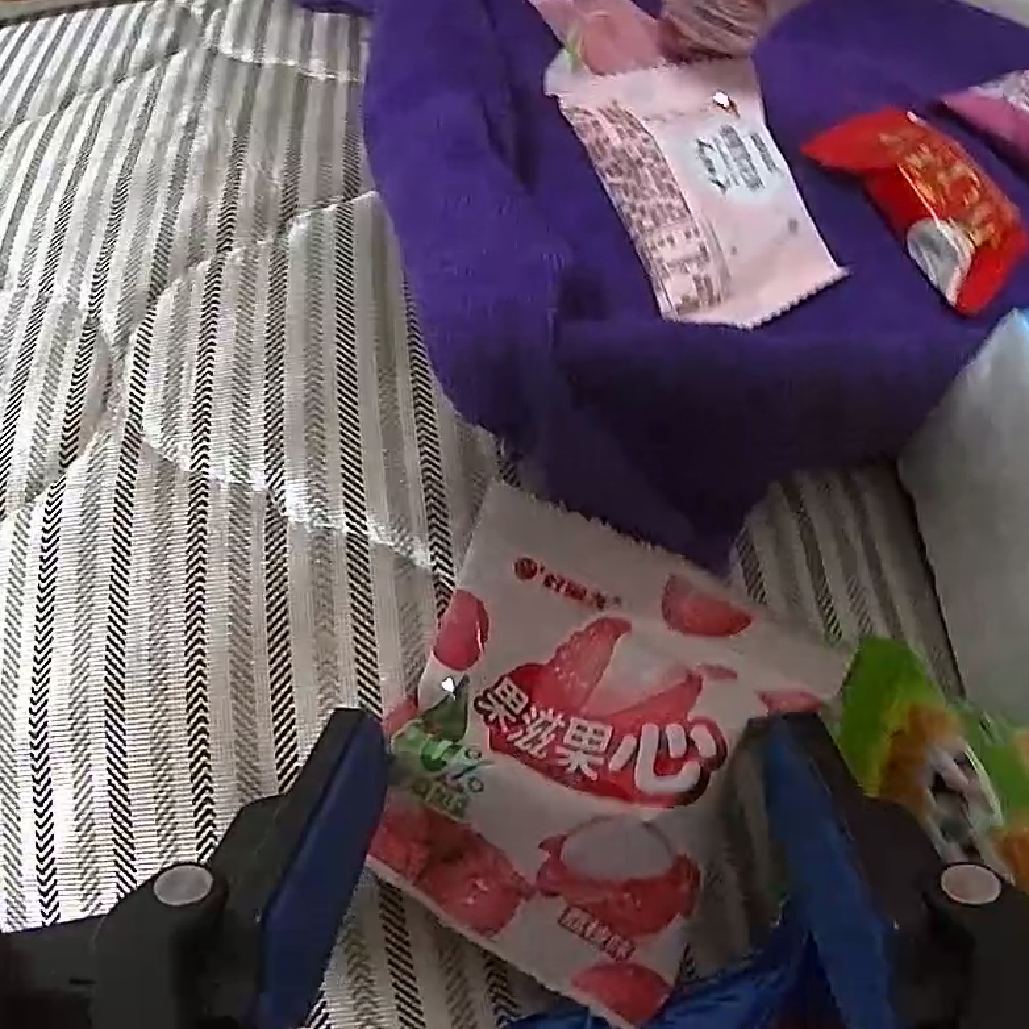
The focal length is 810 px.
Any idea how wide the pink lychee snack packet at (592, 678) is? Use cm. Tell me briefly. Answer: 5.5 centimeters wide.
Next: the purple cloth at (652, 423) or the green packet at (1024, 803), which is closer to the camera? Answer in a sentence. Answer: The green packet is nearer.
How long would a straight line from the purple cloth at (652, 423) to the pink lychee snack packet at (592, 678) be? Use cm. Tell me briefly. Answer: 4.4 centimeters
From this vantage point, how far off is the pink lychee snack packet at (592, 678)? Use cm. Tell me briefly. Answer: Depth: 13.3 centimeters.
